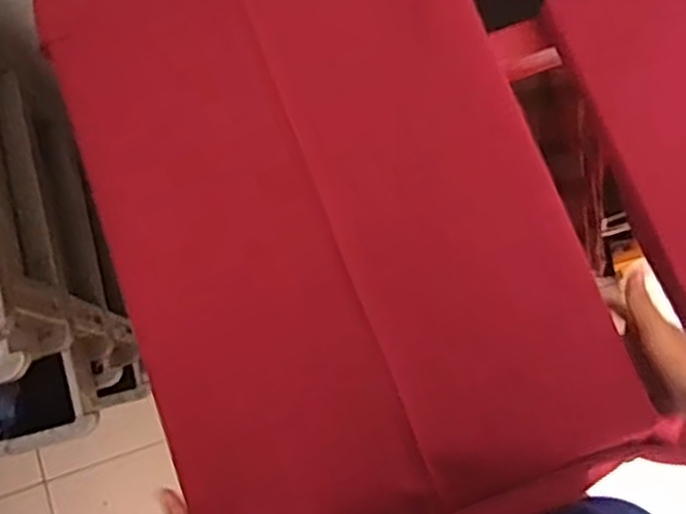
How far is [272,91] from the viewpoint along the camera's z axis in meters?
0.710

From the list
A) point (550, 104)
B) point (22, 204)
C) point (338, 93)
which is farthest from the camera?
point (550, 104)

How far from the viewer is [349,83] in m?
0.724

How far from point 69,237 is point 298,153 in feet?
1.880

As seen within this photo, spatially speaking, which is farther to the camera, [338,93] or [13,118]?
[13,118]

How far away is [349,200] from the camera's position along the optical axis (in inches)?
27.11

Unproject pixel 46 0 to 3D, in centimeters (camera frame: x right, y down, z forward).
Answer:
(-29.7, -25.7, 74.4)

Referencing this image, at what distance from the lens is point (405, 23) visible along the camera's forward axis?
735mm

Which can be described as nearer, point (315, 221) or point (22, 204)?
point (315, 221)

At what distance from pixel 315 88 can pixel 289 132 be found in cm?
5.4

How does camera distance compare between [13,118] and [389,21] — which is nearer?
[389,21]

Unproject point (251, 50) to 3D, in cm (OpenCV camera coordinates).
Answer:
(-8.7, -19.9, 71.4)

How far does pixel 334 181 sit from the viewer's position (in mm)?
692

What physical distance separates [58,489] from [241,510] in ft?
3.527

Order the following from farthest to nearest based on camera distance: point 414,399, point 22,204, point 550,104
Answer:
point 550,104
point 22,204
point 414,399

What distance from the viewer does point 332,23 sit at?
0.732 metres

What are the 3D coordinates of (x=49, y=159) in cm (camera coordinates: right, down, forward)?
(-43.5, -14.4, 110.6)

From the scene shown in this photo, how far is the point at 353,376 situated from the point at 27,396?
495mm

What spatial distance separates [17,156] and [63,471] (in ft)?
2.791

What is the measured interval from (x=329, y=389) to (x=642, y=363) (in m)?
0.289

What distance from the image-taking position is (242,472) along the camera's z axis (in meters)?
0.642

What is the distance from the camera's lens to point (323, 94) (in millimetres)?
717

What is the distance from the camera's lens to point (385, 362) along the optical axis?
0.635 metres
